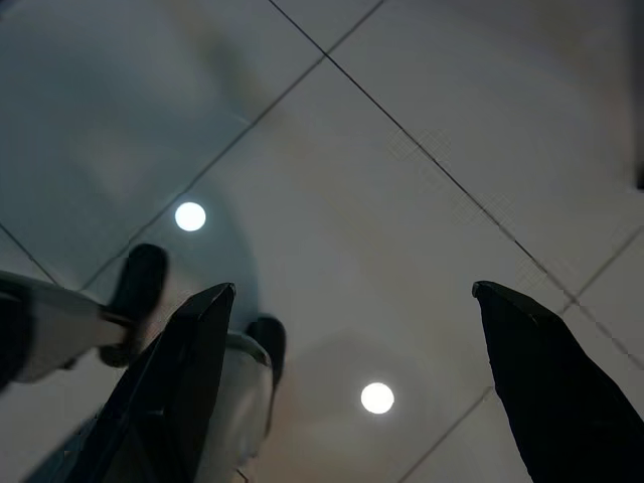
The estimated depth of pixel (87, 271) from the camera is 652 mm.
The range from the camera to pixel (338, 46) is 656 mm.
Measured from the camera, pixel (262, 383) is 297 mm away.
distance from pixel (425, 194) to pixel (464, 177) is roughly 70 mm
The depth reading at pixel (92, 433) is 64 mm.
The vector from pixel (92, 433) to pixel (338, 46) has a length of 685 mm.
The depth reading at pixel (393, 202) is 648 mm.
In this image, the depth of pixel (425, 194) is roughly 649 mm.
